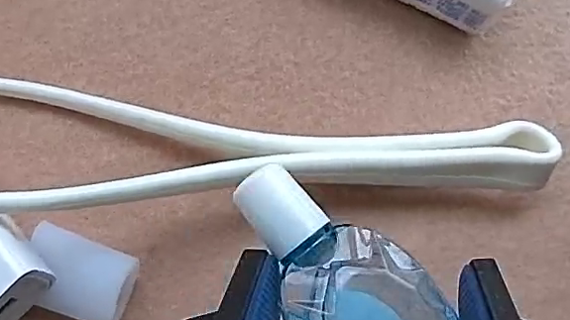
Measured across, the white cap at (269, 200) comes to 18mm.
The z-distance from the camera to the white cap at (269, 200) is 122mm.
